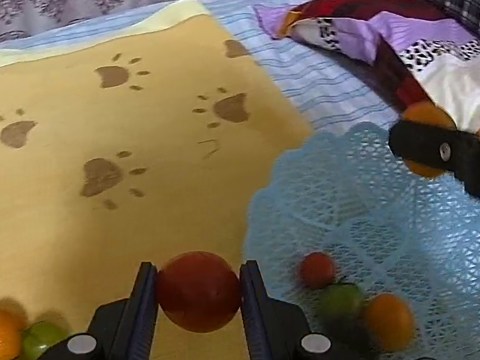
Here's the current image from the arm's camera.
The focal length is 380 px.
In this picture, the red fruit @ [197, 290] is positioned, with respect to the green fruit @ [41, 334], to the right.
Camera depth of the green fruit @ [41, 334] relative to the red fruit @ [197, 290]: farther.
